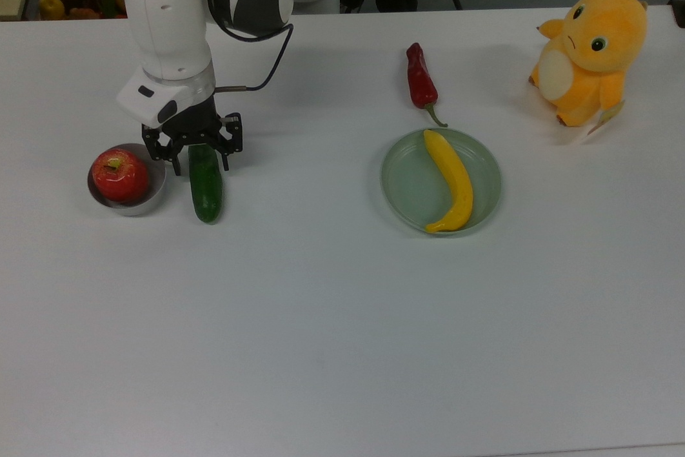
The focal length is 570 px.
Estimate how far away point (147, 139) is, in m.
0.829
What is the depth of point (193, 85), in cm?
72.9
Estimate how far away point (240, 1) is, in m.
0.696
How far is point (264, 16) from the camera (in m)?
0.706
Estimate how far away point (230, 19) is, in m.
0.721
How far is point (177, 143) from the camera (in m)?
0.842
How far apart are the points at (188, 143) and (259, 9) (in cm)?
24.9
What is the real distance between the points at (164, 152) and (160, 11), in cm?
27.7
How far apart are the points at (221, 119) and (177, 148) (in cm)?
7.8
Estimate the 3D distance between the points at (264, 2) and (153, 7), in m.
0.132
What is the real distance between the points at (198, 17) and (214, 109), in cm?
16.2
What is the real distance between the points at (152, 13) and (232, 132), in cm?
24.2
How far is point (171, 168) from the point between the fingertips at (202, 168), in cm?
4.7
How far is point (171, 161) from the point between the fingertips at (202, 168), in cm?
5.3
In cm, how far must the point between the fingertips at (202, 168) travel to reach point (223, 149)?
6.7
